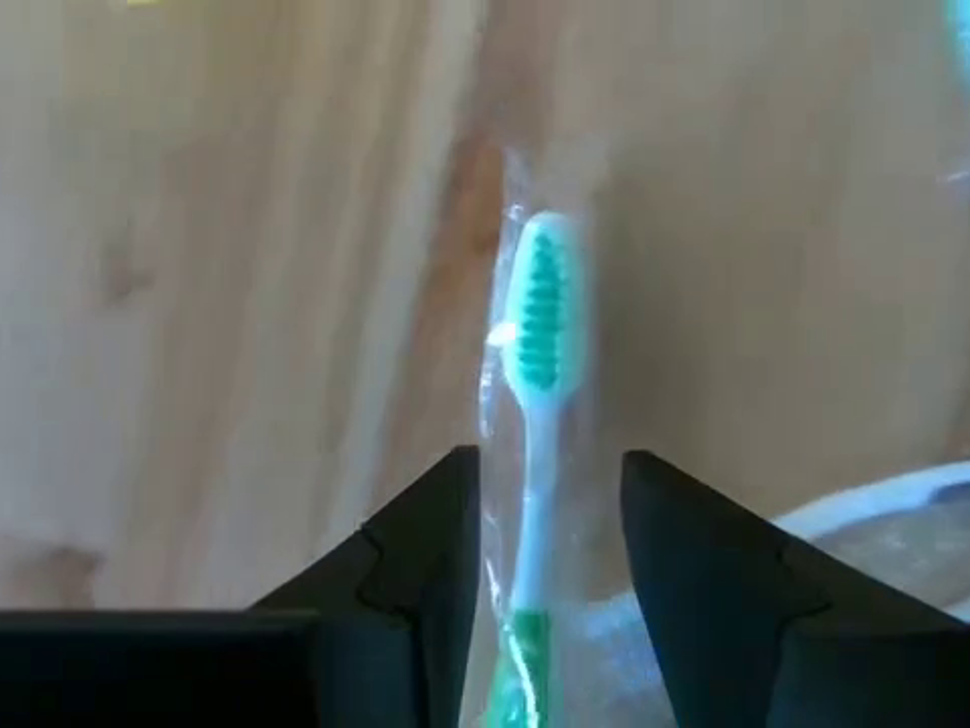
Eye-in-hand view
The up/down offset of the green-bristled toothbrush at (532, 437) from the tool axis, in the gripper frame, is 0.4 centimeters up.
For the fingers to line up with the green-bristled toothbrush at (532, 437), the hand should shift 0.2 centimeters left.
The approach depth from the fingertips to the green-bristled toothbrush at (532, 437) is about 0.9 centimeters.
